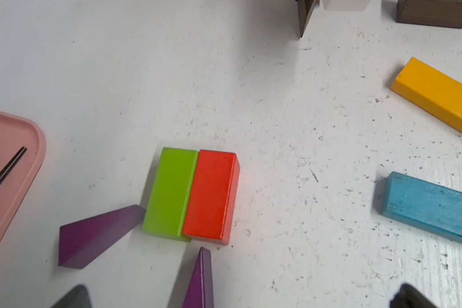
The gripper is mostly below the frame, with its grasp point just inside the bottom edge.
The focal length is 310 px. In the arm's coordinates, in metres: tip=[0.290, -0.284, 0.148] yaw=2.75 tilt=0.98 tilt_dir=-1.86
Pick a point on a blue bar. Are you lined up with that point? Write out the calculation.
Blue bar: at (458, 218)
Going straight down, the gripper lands at: (268, 300)
Offset right in the image ~ 0.132 m
Offset up in the image ~ 0.046 m
Image right, in the arm's axes = (cos(yaw), sin(yaw)) = (cos(2.75), sin(2.75)) = (-0.924, 0.382)
Image up, in the arm's axes = (-sin(yaw), cos(yaw)) = (-0.382, -0.924)
Move = offset right * image right + offset up * image up = 0.132 * (-0.924, 0.382) + 0.046 * (-0.382, -0.924) = (-0.140, 0.008) m
New position = tip + move = (0.290, -0.284) + (-0.140, 0.008) = (0.150, -0.276) m
Distance to move = sqrt((-0.140)**2 + 0.008**2) = 0.140 m
Lined up (within 0.02 m)? 0.140 >= 0.02, so no
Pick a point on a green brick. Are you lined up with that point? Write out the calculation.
Green brick: at (170, 191)
Going straight down, the gripper lands at: (268, 300)
Offset right in the image ~ -0.067 m
Offset up in the image ~ 0.065 m
Image right, in the arm's axes = (cos(yaw), sin(yaw)) = (cos(2.75), sin(2.75)) = (-0.924, 0.382)
Image up, in the arm's axes = (-sin(yaw), cos(yaw)) = (-0.382, -0.924)
Move = offset right * image right + offset up * image up = -0.067 * (-0.924, 0.382) + 0.065 * (-0.382, -0.924) = (0.037, -0.086) m
New position = tip + move = (0.290, -0.284) + (0.037, -0.086) = (0.327, -0.370) m
Distance to move = sqrt(0.037**2 + (-0.086)**2) = 0.094 m
Lined up (within 0.02 m)? 0.094 >= 0.02, so no
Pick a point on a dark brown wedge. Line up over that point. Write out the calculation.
Dark brown wedge: at (306, 7)
Going straight down, the gripper lands at: (268, 300)
Offset right in the image ~ 0.048 m
Offset up in the image ~ 0.229 m
Image right, in the arm's axes = (cos(yaw), sin(yaw)) = (cos(2.75), sin(2.75)) = (-0.924, 0.382)
Image up, in the arm's axes = (-sin(yaw), cos(yaw)) = (-0.382, -0.924)
Move = offset right * image right + offset up * image up = 0.048 * (-0.924, 0.382) + 0.229 * (-0.382, -0.924) = (-0.132, -0.193) m
New position = tip + move = (0.290, -0.284) + (-0.132, -0.193) = (0.158, -0.477) m
Distance to move = sqrt((-0.132)**2 + (-0.193)**2) = 0.234 m
Lined up already (within 0.02 m)? 0.234 >= 0.02, so no
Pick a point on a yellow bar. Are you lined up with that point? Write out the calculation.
Yellow bar: at (458, 105)
Going straight down, the gripper lands at: (268, 300)
Offset right in the image ~ 0.157 m
Offset up in the image ~ 0.126 m
Image right, in the arm's axes = (cos(yaw), sin(yaw)) = (cos(2.75), sin(2.75)) = (-0.924, 0.382)
Image up, in the arm's axes = (-sin(yaw), cos(yaw)) = (-0.382, -0.924)
Move = offset right * image right + offset up * image up = 0.157 * (-0.924, 0.382) + 0.126 * (-0.382, -0.924) = (-0.193, -0.056) m
New position = tip + move = (0.290, -0.284) + (-0.193, -0.056) = (0.097, -0.340) m
Distance to move = sqrt((-0.193)**2 + (-0.056)**2) = 0.201 m
Lined up (within 0.02 m)? 0.201 >= 0.02, so no
